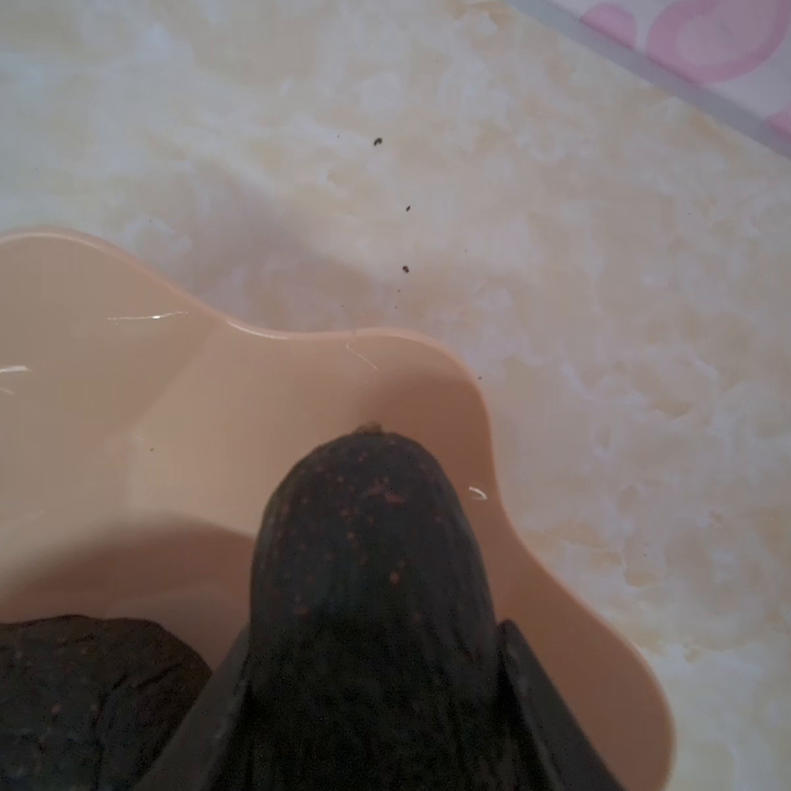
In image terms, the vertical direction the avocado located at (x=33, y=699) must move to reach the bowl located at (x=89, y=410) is up.
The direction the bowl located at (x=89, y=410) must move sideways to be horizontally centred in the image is right.
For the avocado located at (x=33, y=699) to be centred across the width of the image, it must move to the right.
